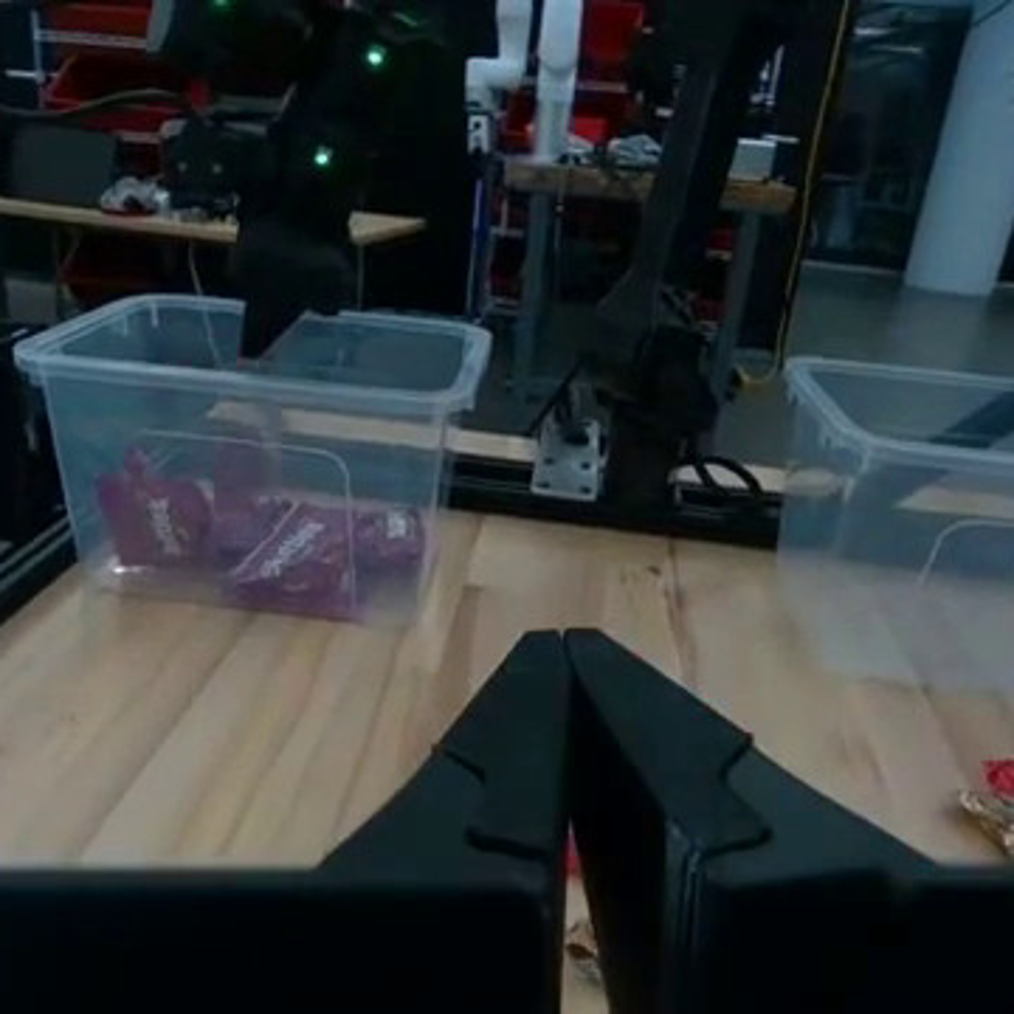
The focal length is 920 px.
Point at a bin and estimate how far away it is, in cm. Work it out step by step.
Location: (252, 474)
Endpoints: (55, 434), (447, 475)
Size in pixels = √((447 − 55)² + (475 − 434)²) = 394 px
Actual size ≈ 22.3 cm
Depth = focal length × actual size / size in pixels = 920 × 22.3 / 394 = 52.1 cm
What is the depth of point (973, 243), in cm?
460.1
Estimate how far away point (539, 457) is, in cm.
75.0
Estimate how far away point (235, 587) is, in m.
0.55
